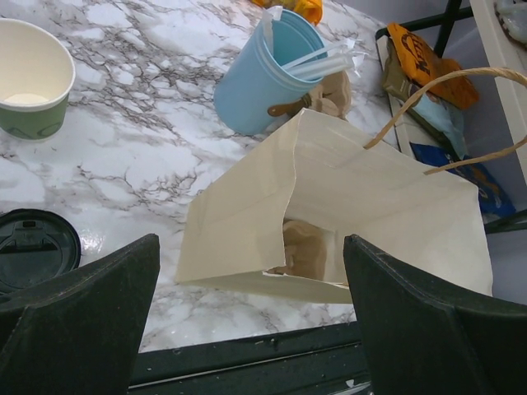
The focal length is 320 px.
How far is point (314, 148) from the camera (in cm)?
26.4
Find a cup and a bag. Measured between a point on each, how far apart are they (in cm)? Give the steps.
Cup: at (37, 69), depth ≈ 34.3 cm
Bag: at (317, 173), depth ≈ 30.7 cm
Offset in the image plane ≈ 31.6 cm
Depth offset = 34.3 − 30.7 = 3.6 cm
Total distance = √(offset in the image plane² + depth offset²) = √(31.6² + 3.6²) = 31.8 cm
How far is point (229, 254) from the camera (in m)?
0.266
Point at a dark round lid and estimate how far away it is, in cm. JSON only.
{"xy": [39, 242], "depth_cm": 34.0}
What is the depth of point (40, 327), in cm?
7.1
